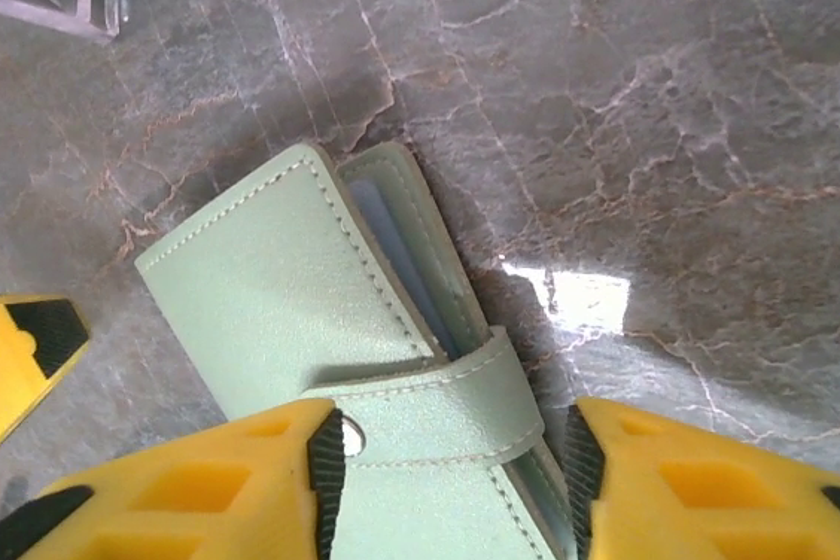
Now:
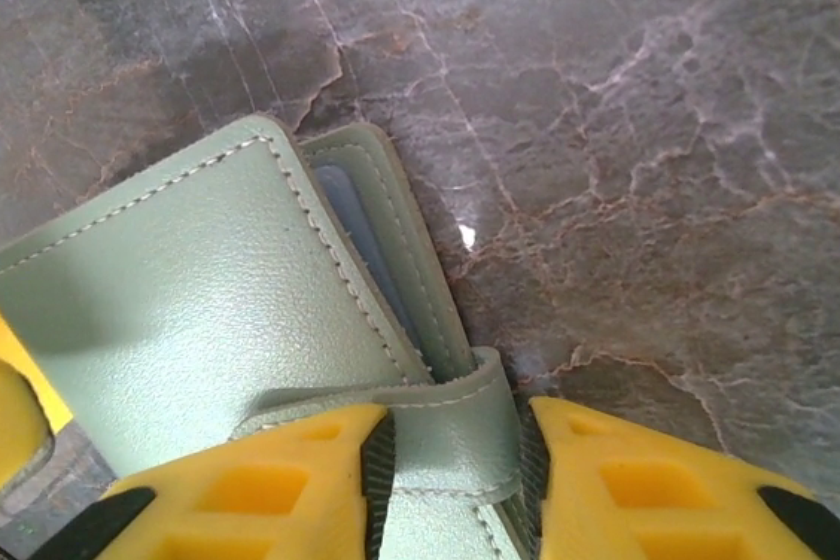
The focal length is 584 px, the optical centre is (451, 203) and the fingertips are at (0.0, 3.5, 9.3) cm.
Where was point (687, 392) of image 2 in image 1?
[680, 357]
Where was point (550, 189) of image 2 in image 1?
[565, 192]
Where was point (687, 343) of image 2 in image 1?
[678, 314]
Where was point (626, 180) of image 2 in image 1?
[625, 182]
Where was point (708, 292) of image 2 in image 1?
[693, 271]
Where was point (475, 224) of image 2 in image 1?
[503, 222]
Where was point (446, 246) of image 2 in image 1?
[478, 242]
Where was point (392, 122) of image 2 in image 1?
[435, 141]
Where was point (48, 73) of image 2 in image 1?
[130, 106]
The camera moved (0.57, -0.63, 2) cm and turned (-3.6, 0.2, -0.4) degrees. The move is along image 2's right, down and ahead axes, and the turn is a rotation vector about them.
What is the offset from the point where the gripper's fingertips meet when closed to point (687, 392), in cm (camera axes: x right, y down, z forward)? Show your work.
Same point in image 1: (680, 357)
Lens distortion: small
Corrected for the turn = (680, 357) rotated by (3.6, -0.2, 0.4) degrees = (673, 320)
Shift in y = 320 - 392 = -72 px
Pixels from centre = 320 - 203 = 117 px
Depth = (focal length * move down - pixels from centre * move ahead) / shift = (584 * (-0.63) - 117 * 2) / (-72) = (-367.92 - 234) / (-72) = -601.92 / (-72) = 8.4 cm
Right of the camera = (x - centre x) * depth / focal length = (687 - 451) * 8.4 / 584 = 3.4 cm
Down from the camera = (y - centre y) * depth / focal length = (392 - 203) * 8.4 / 584 = 2.7 cm
From the fingertips = (right, down, depth) - fingertips = (3.4, 2.7, 8.4) - (0.0, 3.5, 9.3) = (3.4, -0.8, -0.9) cm
Between the fingers? maybe
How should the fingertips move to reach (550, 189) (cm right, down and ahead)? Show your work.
Same point in image 1: (565, 192)
Lens distortion: small
Corrected for the turn = (565, 192) rotated by (3.6, -0.2, 0.4) degrees = (563, 156)
Shift in y = 156 - 189 = -33 px
Pixels from centre = 156 - 203 = -47 px
Depth = (focal length * move down - pixels from centre * move ahead) / shift = (584 * (-0.63) - (-47) * 2) / (-33) = (-367.92 - (-94)) / (-33) = -273.92 / (-33) = 8.3 cm
Right of the camera = (x - centre x) * depth / focal length = (550 - 451) * 8.3 / 584 = 1.4 cm
Down from the camera = (y - centre y) * depth / focal length = (189 - 203) * 8.3 / 584 = -0.2 cm
From the fingertips = (right, down, depth) - fingertips = (1.4, -0.2, 8.3) - (0.0, 3.5, 9.3) = (1.4, -3.7, -1.0) cm
Between the fingers? no
